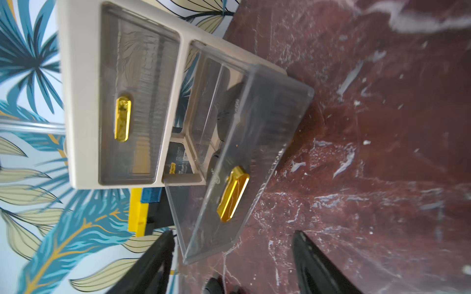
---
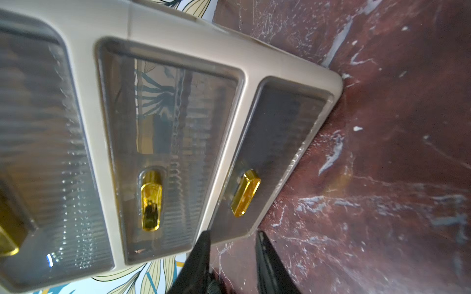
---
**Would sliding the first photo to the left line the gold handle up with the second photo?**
Yes.

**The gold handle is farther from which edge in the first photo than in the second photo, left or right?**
Left.

